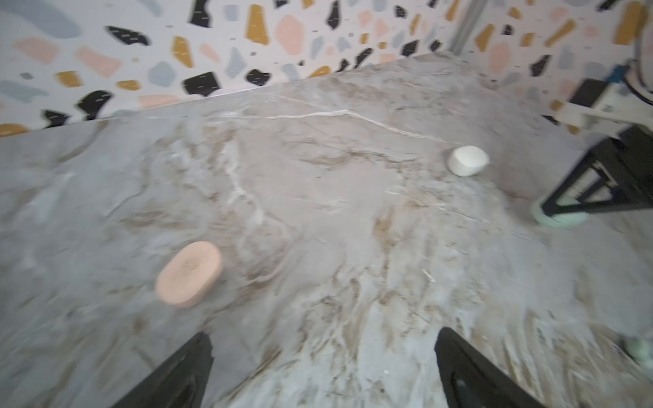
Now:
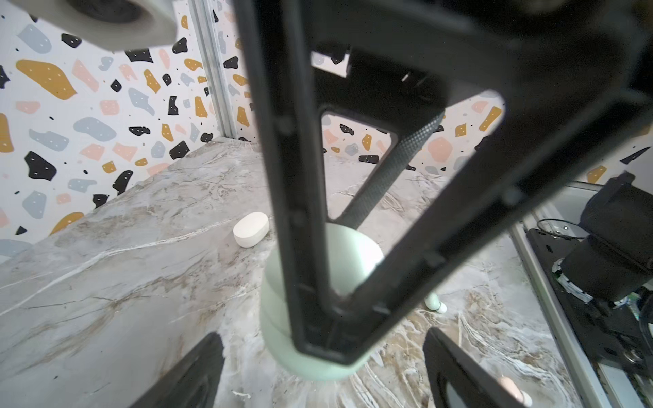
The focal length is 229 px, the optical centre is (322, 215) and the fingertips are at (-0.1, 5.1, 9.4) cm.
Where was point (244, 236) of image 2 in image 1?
[464, 164]
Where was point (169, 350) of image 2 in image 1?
[383, 209]
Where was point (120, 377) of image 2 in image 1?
[353, 204]
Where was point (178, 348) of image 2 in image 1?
[389, 212]
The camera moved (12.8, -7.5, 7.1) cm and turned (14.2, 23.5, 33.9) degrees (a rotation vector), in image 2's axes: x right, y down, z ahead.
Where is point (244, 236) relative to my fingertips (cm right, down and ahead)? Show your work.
In image 1: (464, 164)
Lens distortion: small
Corrected for the turn = (464, 164) rotated by (-14.2, -23.5, -33.9) degrees = (329, 188)
Disparity in x = 329 - 244 = 85 px
Pixels from centre = 329 - 322 = 7 px
Depth = (focal length · move right - pixels from centre · move ahead) / disparity = (229 · 12.8 - 7 · 7.1) / 85 = (2931.2 - 49.7) / 85 = 2881.5 / 85 = 33.9 cm
Right of the camera = (x - centre x) · depth / focal length = (244 - 322) · 33.9 / 229 = -11.5 cm
Down from the camera = (y - centre y) · depth / focal length = (236 - 215) · 33.9 / 229 = 3.1 cm
From the fingertips = (right, down, depth) - fingertips = (-11.5, 3.1, 33.9) - (-0.1, 5.1, 9.4) = (-11.4, -2.0, 24.5) cm
Between the fingers? no
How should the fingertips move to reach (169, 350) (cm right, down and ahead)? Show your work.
In image 1: (383, 209)
Lens distortion: small
Corrected for the turn = (383, 209) rotated by (-14.2, -23.5, -33.9) degrees = (296, 258)
Disparity in x = 296 - 169 = 127 px
Pixels from centre = 296 - 322 = -26 px
Depth = (focal length · move right - pixels from centre · move ahead) / disparity = (229 · 12.8 - (-26) · 7.1) / 127 = (2931.2 - (-184.6)) / 127 = 3115.8 / 127 = 24.5 cm
Right of the camera ≈ -16.4 cm
Down from the camera ≈ 13.5 cm
From the fingertips = (right, down, depth) - fingertips = (-16.4, 13.5, 24.5) - (-0.1, 5.1, 9.4) = (-16.3, 8.4, 15.1) cm
Between the fingers? no
